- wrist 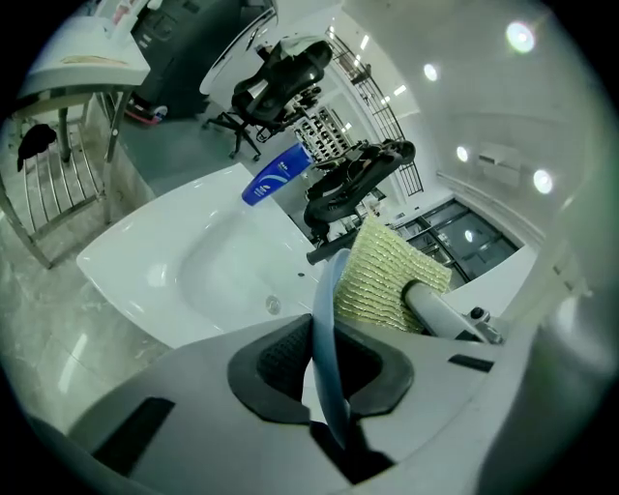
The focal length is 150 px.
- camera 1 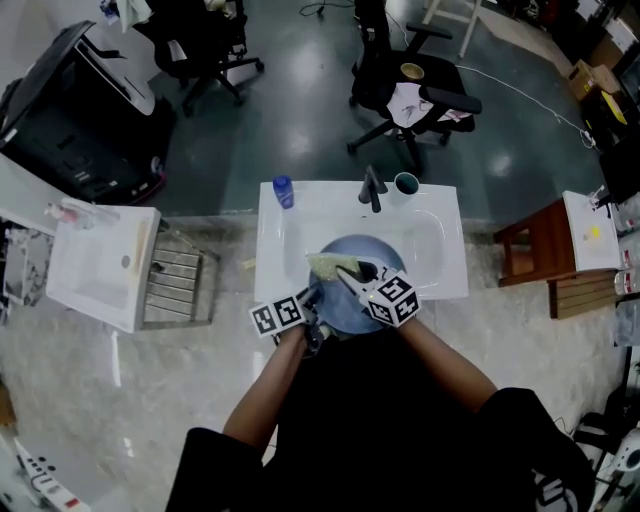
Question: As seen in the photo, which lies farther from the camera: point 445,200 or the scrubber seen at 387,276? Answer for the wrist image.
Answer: point 445,200

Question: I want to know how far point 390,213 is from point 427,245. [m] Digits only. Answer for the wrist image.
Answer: 2.00

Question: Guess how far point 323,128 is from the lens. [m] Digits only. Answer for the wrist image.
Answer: 4.29

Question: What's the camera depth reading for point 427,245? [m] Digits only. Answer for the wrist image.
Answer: 4.21

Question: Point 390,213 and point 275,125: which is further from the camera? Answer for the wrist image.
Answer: point 390,213

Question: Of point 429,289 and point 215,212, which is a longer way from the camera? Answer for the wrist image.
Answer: point 215,212

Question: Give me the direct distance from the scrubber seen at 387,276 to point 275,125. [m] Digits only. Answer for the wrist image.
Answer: 1.48

